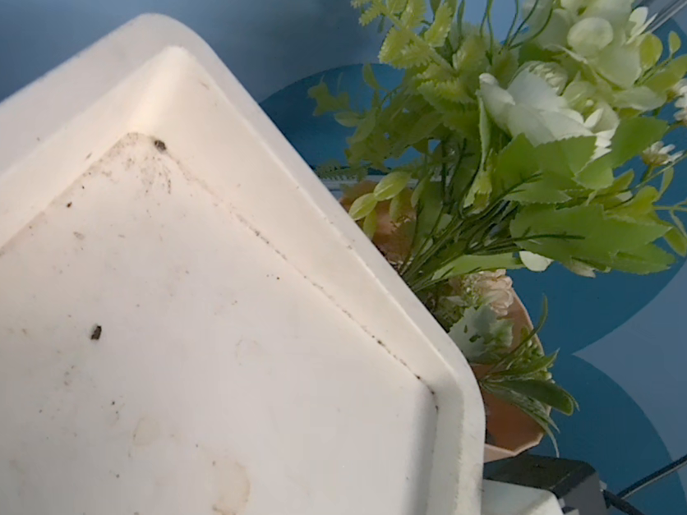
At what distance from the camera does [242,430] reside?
16.8 cm

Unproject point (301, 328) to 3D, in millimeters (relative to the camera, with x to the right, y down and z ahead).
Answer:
(-16, 25, 206)

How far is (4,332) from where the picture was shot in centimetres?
12.6

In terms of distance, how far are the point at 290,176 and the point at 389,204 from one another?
199 mm

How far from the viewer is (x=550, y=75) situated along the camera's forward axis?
0.32m

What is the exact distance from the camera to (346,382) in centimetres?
21.2

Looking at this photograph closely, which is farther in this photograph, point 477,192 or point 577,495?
point 477,192

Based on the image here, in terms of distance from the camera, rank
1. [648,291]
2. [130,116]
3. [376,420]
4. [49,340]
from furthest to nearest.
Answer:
[648,291], [376,420], [130,116], [49,340]

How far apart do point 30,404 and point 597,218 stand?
30.9 cm

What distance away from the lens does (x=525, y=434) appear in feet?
1.37

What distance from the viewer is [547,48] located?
0.34 m

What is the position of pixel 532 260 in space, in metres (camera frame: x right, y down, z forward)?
(0.110, 0.004, 0.398)

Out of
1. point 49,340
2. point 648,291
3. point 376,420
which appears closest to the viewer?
point 49,340

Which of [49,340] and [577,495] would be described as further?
[577,495]

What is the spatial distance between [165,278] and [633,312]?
2.117 feet

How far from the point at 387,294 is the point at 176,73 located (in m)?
0.11

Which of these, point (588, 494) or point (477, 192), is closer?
point (588, 494)

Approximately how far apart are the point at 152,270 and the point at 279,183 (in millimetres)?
58

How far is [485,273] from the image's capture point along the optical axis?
1.443 ft

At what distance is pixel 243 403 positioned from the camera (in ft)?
0.57

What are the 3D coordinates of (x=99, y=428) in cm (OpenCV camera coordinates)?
(-6.4, 4.3, 13.5)

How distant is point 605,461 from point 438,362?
589 millimetres

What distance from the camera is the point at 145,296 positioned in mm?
162
